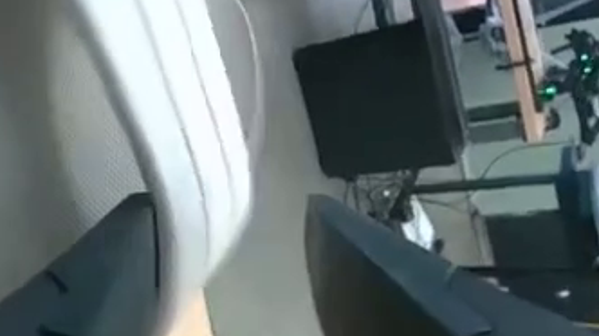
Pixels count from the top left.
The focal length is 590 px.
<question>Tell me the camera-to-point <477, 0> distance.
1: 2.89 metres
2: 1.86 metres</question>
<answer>1</answer>
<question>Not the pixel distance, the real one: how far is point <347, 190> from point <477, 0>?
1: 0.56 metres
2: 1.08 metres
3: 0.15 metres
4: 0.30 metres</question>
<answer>2</answer>
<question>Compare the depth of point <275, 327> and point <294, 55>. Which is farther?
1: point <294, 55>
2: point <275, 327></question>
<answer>1</answer>
